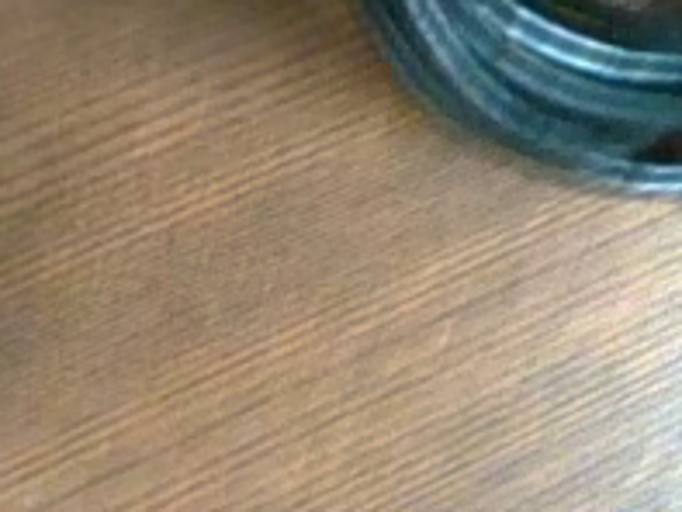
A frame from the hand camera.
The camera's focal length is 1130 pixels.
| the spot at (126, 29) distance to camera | 7 in |
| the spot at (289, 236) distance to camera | 7 in |
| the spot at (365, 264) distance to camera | 7 in |
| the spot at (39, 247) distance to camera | 7 in |
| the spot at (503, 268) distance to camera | 7 in |
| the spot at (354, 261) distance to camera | 7 in |
